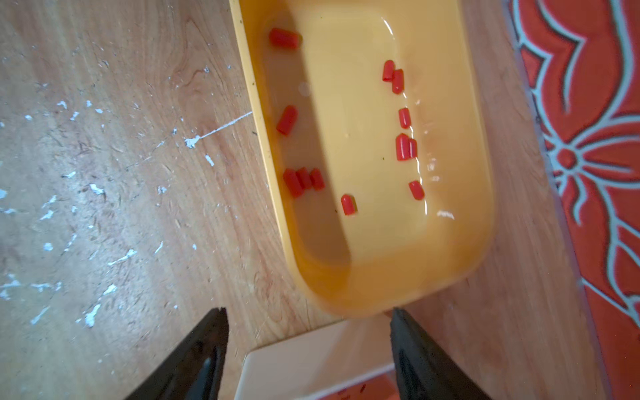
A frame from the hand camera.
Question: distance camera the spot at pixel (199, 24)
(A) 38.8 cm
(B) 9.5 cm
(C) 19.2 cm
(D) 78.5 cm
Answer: (C) 19.2 cm

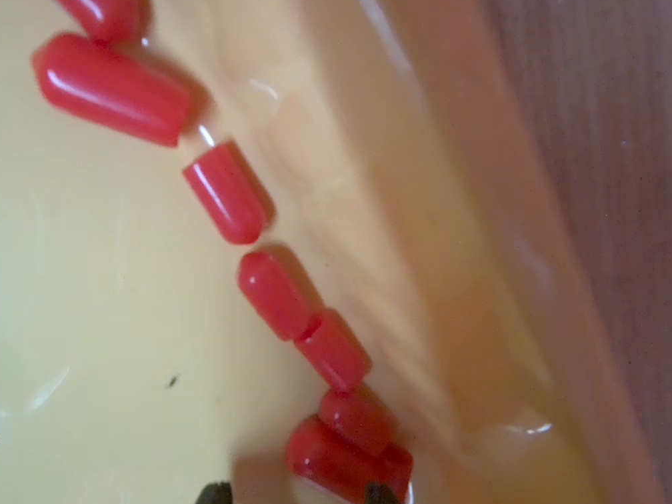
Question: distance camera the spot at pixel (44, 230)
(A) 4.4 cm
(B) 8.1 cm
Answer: (B) 8.1 cm

